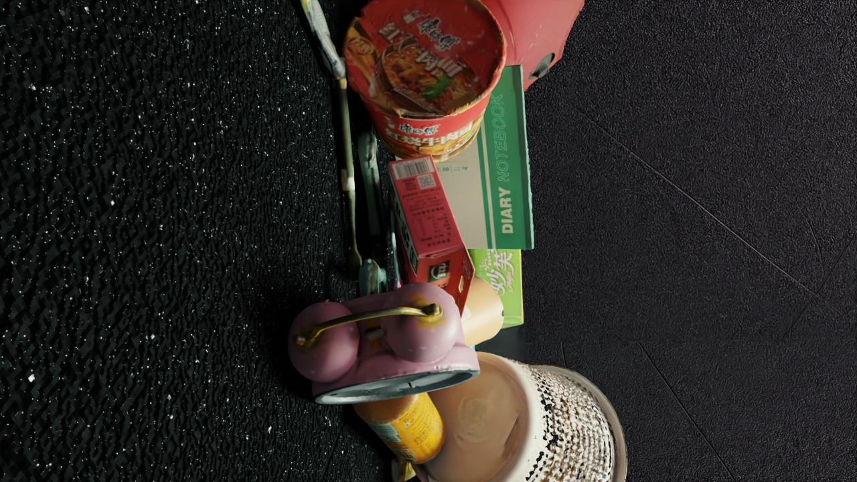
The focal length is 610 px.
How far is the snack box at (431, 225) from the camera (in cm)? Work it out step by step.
Edges: (427, 156), (461, 312)
True span across the line of sight ≈ 15.1 cm
Apparent span = sqrt((461 - 427)^2 + (312 - 156)^2) = 160 px
Distance = focal length * true span / apparent span = 610 * 15.1 / 160 = 57.6 cm
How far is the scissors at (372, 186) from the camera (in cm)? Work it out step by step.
Edges: (371, 131), (373, 294)
True span across the line of sight ≈ 14.4 cm
Apparent span = sqrt((373 - 371)^2 + (294 - 131)^2) = 163 px
Distance = focal length * true span / apparent span = 610 * 14.4 / 163 = 53.9 cm
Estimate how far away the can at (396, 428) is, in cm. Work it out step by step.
Edges: (356, 412), (439, 412)
True span across the line of sight ≈ 7.5 cm
Apparent span = 439 - 356 = 83 px
Distance = focal length * true span / apparent span = 610 * 7.5 / 83 = 55.1 cm
